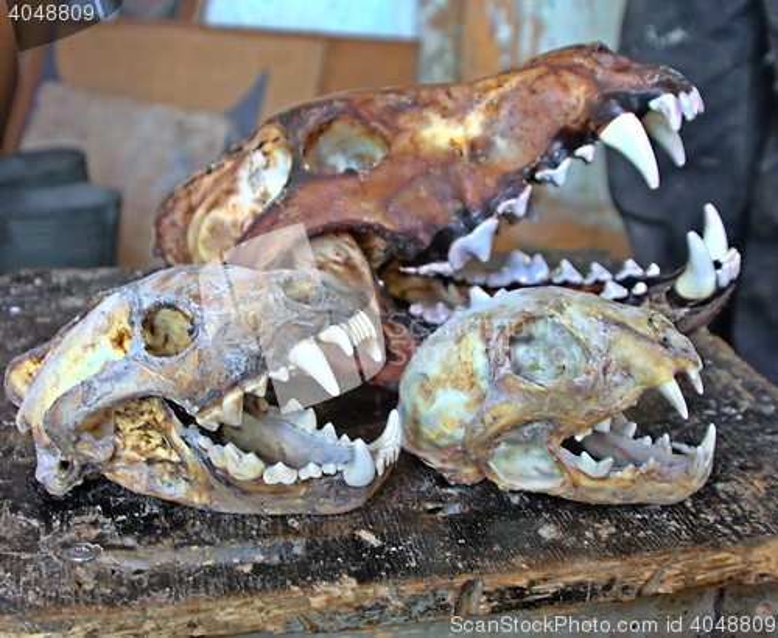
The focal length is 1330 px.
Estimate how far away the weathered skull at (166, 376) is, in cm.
47.7
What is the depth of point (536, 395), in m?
0.484
